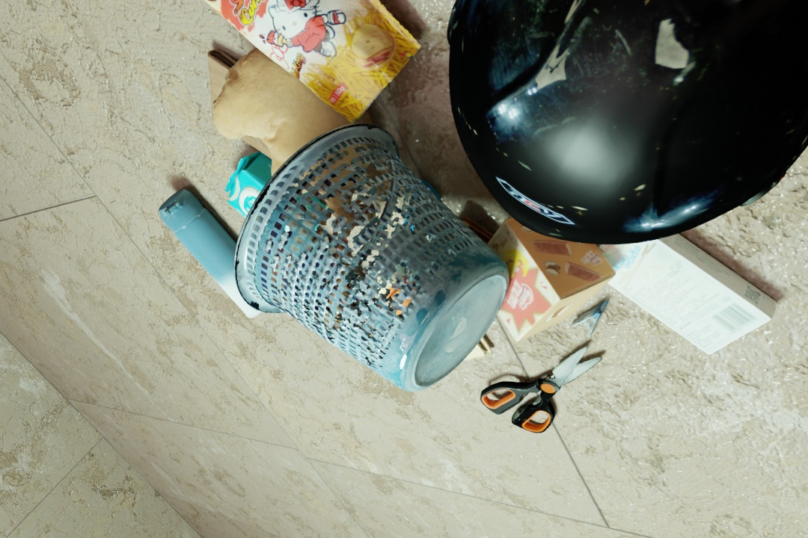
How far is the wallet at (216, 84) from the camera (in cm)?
81.4
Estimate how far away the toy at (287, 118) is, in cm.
73.7
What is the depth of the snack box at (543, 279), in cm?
68.0
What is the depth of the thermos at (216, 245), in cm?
105.6
